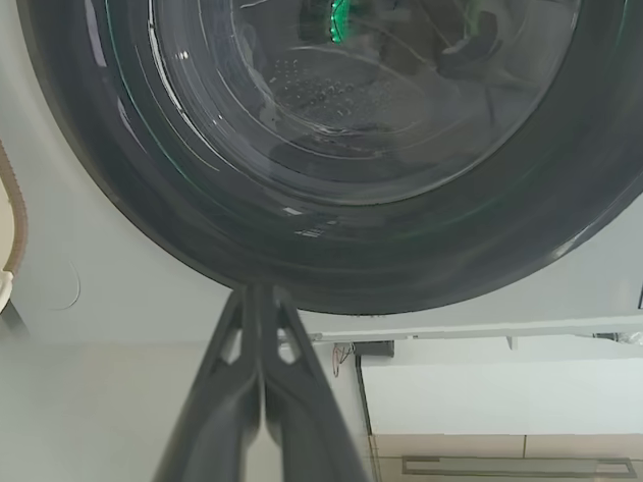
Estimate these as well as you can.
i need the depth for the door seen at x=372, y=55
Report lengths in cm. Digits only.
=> 42.5
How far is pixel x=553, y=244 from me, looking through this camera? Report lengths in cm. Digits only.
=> 40.3
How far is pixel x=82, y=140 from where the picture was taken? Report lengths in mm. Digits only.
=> 373
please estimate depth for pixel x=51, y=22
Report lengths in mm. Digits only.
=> 337
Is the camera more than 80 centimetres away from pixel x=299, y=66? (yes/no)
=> no
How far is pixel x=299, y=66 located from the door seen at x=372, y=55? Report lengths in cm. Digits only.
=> 6.1
